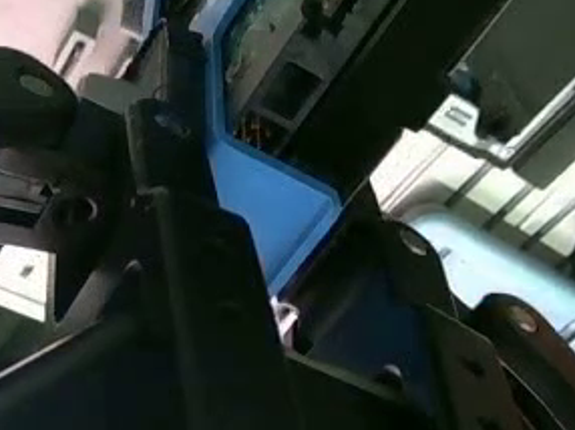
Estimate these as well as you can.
Operator: From the surface at (451, 374), how far is the surface at (105, 248)?
Robot: Close to 0.048 m.
Operator: What is the direct line distance between the surface at (563, 53) and the surface at (344, 39)?
Robot: Around 0.269 m.
Operator: Depth ordering question: the surface at (346, 220) in front of the surface at (563, 53) relative to the camera?
Robot: yes
Operator: What's the camera's distance to the surface at (179, 183)?
Robot: 0.102 m or so.
Operator: What's the distance to the surface at (451, 374) from the camera position?
Robot: Approximately 0.094 m.
Operator: Which is farther out, the surface at (344, 39) or the surface at (137, 220)?
Robot: The surface at (344, 39) is the farther one.
Operator: depth of the surface at (105, 248)
Robot: Around 0.110 m.
